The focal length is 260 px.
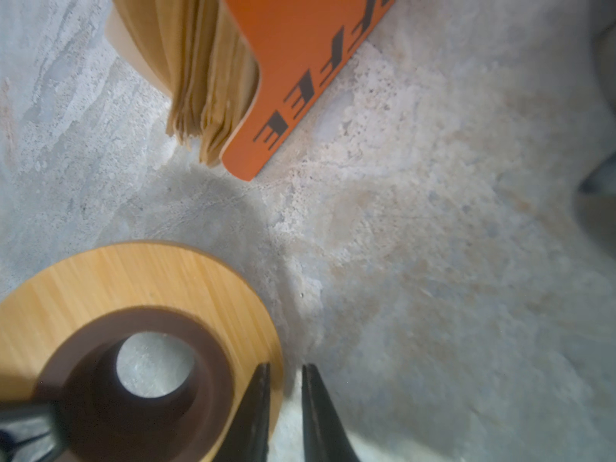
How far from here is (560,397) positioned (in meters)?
0.09

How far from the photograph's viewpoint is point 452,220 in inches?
3.65

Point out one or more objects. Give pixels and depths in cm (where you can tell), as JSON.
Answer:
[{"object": "tilted wooden ring", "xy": [116, 280]}, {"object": "brown paper coffee filters", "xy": [196, 80], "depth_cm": 6.5}]

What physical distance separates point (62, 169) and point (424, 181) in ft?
0.66

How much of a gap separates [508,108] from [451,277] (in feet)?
0.18

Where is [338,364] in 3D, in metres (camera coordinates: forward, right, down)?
(0.104, 0.012, 0.050)

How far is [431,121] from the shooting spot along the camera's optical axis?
9.4 cm

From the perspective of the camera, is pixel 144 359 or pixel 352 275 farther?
pixel 144 359

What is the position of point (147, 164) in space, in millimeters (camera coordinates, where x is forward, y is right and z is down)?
(129, -85, -33)

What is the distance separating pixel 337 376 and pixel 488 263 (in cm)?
6.6

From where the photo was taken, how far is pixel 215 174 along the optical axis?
118 millimetres

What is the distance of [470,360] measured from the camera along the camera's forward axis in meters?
0.09

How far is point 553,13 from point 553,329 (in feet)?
0.29

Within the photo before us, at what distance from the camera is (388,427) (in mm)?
99

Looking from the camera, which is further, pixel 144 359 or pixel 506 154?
pixel 144 359

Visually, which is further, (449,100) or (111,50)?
(111,50)

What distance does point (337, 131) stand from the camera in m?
0.10

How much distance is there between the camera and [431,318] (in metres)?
0.10
